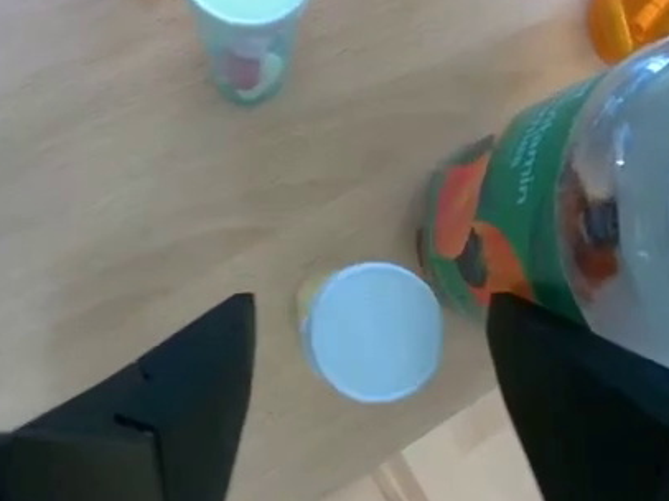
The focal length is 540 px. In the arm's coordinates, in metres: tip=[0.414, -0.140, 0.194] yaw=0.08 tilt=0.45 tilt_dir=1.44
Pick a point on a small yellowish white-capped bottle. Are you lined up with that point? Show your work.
Small yellowish white-capped bottle: at (373, 330)
Spot straight below the gripper: (385, 322)
Offset right in the image ≈ -0.003 m
Offset up in the image ≈ -0.001 m
Image right, in the arm's axes = (cos(yaw), sin(yaw)) = (cos(0.08), sin(0.08)) = (0.997, 0.080)
Image up, in the arm's axes = (-sin(yaw), cos(yaw)) = (-0.080, 0.997)
Move = offset right × image right + offset up × image up = -0.003 × (0.997, 0.080) + (-0.001) × (-0.080, 0.997) = (-0.003, -0.001) m
New position = tip + move = (0.414, -0.140) + (-0.003, -0.001) = (0.411, -0.141) m
Length of the move = √((-0.003)² + (-0.001)²) = 0.003 m
Lined up (within 0.02 m)? 0.003 < 0.02, so yes
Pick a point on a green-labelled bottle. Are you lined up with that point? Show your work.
Green-labelled bottle: at (585, 208)
Spot straight below the gripper: (385, 322)
Offset right in the image ≈ 0.026 m
Offset up in the image ≈ 0.020 m
Image right, in the arm's axes = (cos(yaw), sin(yaw)) = (cos(0.08), sin(0.08)) = (0.997, 0.080)
Image up, in the arm's axes = (-sin(yaw), cos(yaw)) = (-0.080, 0.997)
Move = offset right × image right + offset up × image up = 0.026 × (0.997, 0.080) + 0.020 × (-0.080, 0.997) = (0.024, 0.022) m
New position = tip + move = (0.414, -0.140) + (0.024, 0.022) = (0.438, -0.118) m
Length of the move = √(0.024² + 0.022²) = 0.033 m
Lined up (within 0.02 m)? 0.033 ≥ 0.02, so no
